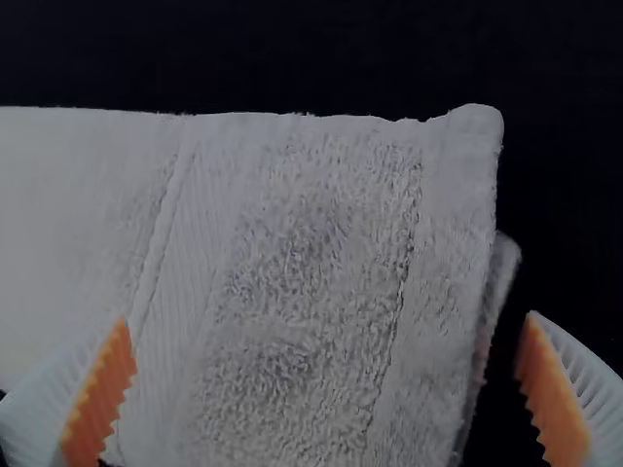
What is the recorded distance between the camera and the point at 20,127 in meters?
0.181

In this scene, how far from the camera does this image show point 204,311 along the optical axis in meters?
0.126

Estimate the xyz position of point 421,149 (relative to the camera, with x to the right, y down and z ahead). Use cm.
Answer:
(2.2, -2.0, 11.1)

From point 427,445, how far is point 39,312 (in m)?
0.131

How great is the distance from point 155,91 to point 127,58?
29 mm

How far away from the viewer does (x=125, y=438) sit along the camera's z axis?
0.129m

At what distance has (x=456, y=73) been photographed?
137mm

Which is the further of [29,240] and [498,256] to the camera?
[29,240]

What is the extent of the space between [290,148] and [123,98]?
0.094m

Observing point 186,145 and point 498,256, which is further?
point 186,145

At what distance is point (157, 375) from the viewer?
5.01 inches

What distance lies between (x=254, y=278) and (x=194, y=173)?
1.41 inches

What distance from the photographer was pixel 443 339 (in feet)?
0.310

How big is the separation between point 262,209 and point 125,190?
1.96 inches

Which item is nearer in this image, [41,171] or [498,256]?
[498,256]

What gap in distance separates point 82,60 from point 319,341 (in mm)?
172

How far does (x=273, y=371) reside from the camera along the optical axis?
0.115 meters

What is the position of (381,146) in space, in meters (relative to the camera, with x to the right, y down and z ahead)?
(0.014, -0.022, 0.116)

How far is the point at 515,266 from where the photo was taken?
10.0 cm

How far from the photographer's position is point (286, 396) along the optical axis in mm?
113

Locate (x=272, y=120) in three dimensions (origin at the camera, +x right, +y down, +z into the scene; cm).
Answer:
(-1.2, -3.1, 13.1)
